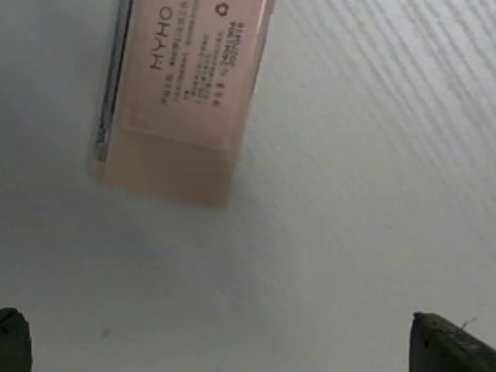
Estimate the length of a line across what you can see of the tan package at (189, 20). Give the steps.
Real size: about 4.4 cm
Edge pixels: (122, 7), (265, 35)
Size in pixels = sqrt((265 - 122)^2 + (35 - 7)^2) = 146 px
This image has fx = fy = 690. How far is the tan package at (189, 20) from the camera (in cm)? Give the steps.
Distance from the camera = focal length * real size / size in pixels = 690 * 4.4 / 146 = 20.8 cm
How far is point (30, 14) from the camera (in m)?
0.210
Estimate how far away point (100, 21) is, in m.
0.212
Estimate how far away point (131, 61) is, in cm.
20.9
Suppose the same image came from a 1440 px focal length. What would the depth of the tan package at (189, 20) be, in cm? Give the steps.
Distance from the camera = focal length * real size / size in pixels = 1440 * 4.4 / 146 = 43.4 cm
